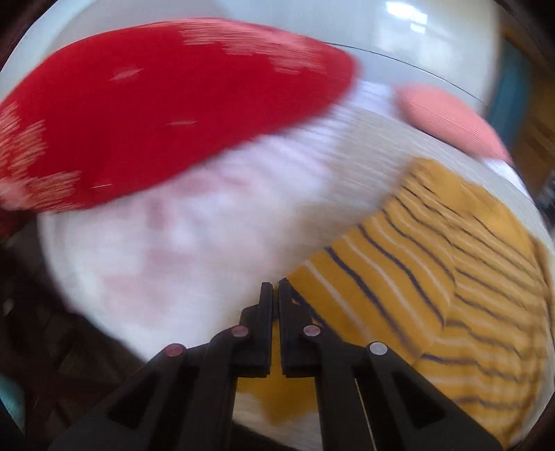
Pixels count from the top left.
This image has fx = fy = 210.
Pixel <403, 303> and pixel <292, 179>: how much farther off is the second one, in mm? Number only.
141
Which has the larger depth value, pixel <174, 261> or pixel <272, 212>?
pixel <272, 212>
Depth to pixel <312, 196>, please. (Unit: mm) Number only.
267
Roughly how far is pixel <312, 196> from pixel <272, 212> in the actual scene, in mm? Number only.
58
Kindly provide the distance between pixel <174, 261> and pixel <99, 300>. (Unit: mm) Number only.
104
Pixel <403, 303> and pixel <215, 265>: distance, in mm? Number only.
175
how far away is pixel <99, 300> from the camera in this shot
(Unit: mm) Number only.
163
Please tell me the depth of pixel <215, 265> as seen from the camera. (Unit: mm) Number only.
199
